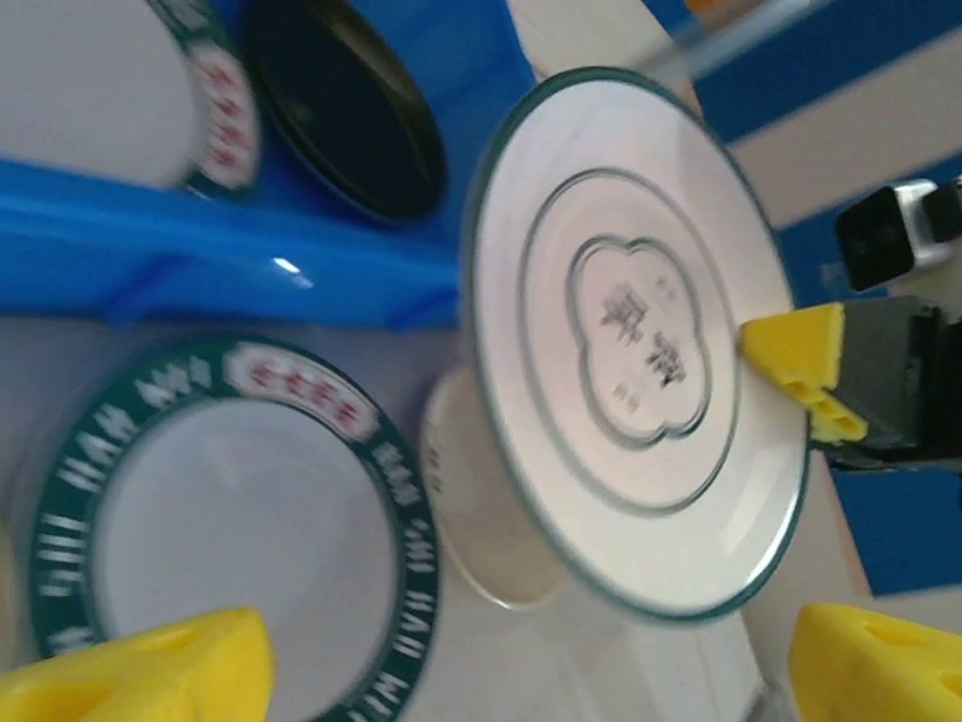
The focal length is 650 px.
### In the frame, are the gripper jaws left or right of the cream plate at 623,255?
left

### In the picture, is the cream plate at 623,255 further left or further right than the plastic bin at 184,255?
right

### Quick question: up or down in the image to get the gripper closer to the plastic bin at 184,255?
up

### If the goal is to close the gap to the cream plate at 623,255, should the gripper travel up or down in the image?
up

